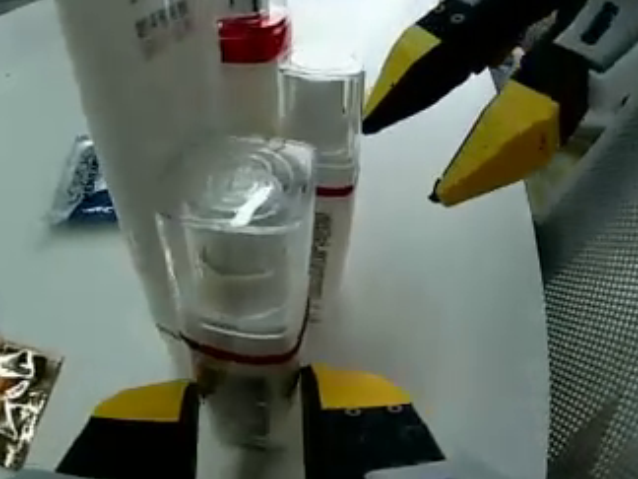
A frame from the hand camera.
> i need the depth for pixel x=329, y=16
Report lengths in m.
0.611 m
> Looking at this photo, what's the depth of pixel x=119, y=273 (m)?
0.204 m
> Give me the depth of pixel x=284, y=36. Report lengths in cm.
12.5 cm
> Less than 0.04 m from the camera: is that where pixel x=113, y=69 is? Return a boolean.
false
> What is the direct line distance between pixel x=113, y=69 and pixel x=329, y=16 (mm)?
634 mm
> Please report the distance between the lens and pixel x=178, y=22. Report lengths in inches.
3.2 in
